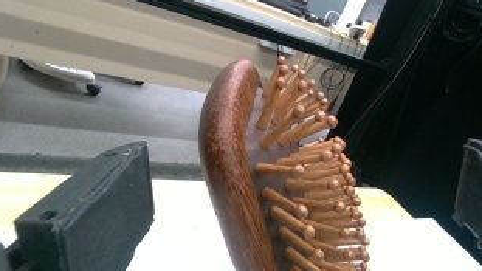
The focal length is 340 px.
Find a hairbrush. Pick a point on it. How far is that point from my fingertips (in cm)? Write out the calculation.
Where the fingertips would meet: at (298, 157), depth ≈ 11.4 cm
Hairbrush: at (279, 183), depth ≈ 7.9 cm
Forward = object depth - fingertip depth = 7.9 - 11.4 = -3.5 cm
Right of the fingertips ≈ -0.7 cm
Down from the fingertips ≈ 0.4 cm
Total distance = √(forward² + right² + down²) = √((-3.5)² + (-0.7)² + 0.4²) = 3.6 cm
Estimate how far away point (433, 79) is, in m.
1.356
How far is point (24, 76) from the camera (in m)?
1.563
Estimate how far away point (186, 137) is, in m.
1.674
